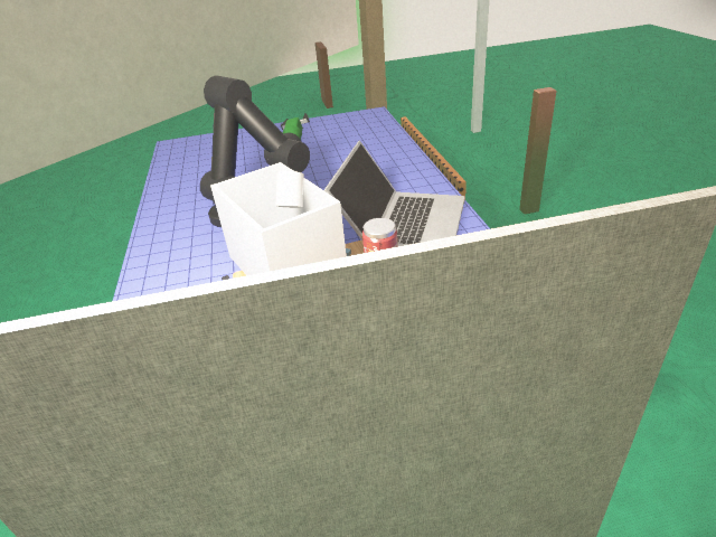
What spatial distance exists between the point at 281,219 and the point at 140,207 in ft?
1.922

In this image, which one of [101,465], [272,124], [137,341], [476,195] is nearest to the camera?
[137,341]

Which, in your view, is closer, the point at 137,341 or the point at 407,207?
the point at 137,341

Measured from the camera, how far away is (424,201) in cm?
156.3

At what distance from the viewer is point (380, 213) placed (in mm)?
1498

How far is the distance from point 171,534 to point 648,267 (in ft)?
2.765

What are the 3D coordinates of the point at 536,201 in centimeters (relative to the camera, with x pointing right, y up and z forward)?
(92.3, 34.4, 263.8)

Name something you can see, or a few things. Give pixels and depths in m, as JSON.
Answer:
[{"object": "laptop", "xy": [383, 200], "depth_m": 1.538}, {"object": "mug", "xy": [289, 189], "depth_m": 1.239}]

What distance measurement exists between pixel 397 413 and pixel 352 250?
2.229ft

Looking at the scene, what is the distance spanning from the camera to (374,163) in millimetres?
1582

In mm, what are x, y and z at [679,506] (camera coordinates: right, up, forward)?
(870, -643, 1380)

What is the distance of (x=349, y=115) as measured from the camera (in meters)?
2.298

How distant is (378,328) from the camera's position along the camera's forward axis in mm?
676

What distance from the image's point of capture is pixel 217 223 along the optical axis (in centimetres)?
155.5

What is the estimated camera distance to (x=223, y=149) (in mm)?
1476

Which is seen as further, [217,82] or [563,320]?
[217,82]

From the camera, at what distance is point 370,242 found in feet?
3.971

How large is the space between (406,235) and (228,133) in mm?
588
